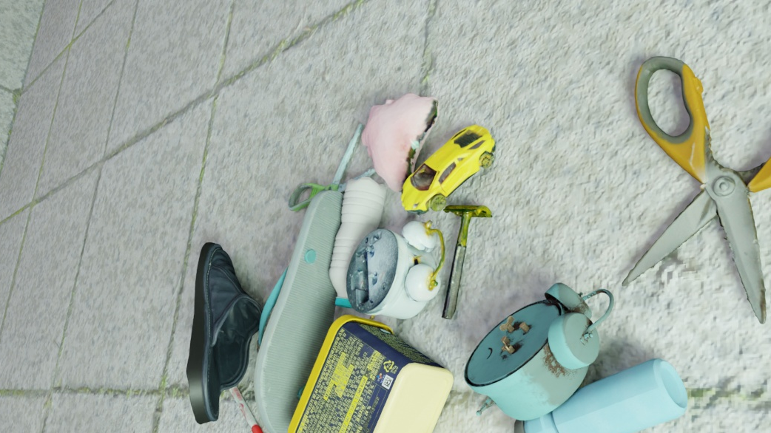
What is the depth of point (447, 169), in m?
0.617
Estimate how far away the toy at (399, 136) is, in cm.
70.5
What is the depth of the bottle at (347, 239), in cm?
71.3
